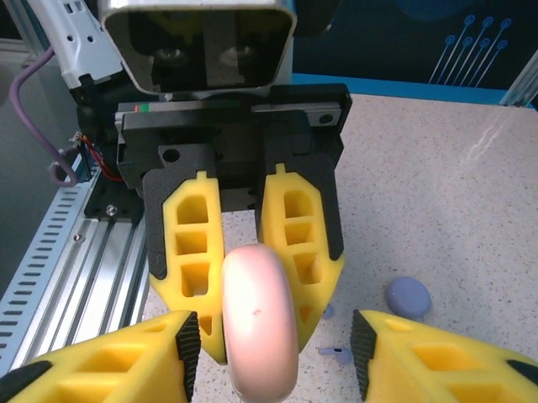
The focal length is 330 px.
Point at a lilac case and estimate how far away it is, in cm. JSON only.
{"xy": [407, 296], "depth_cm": 37.3}
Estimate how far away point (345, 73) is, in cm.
71.8
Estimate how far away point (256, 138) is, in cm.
13.5
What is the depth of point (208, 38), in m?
0.084
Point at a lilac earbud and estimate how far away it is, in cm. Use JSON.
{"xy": [338, 353], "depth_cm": 33.7}
